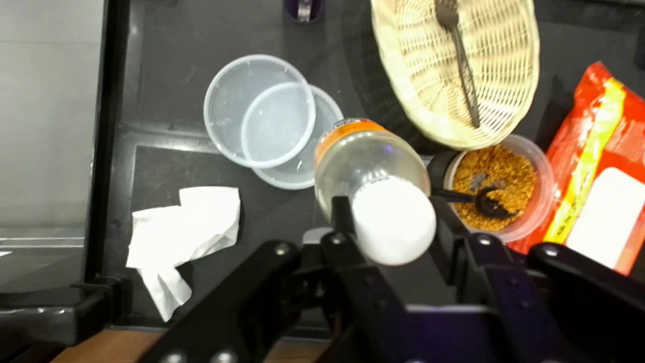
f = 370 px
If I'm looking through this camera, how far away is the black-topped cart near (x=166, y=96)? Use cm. Seen from the camera, the black-topped cart near (x=166, y=96) lies at a depth of 41.1cm.
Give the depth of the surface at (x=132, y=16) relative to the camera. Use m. The distance from the camera to the surface at (x=132, y=16) is 0.402m.
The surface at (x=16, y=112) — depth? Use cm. From where the picture was taken, the surface at (x=16, y=112) is about 118.3cm away.
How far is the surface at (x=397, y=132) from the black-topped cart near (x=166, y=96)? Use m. The actual distance between the surface at (x=397, y=132) and the black-topped cart near (x=166, y=96) is close to 0.264m.
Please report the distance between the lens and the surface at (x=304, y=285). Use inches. Relative to the camera, the surface at (x=304, y=285) sits at a depth of 4.6in.
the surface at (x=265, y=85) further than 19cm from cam yes
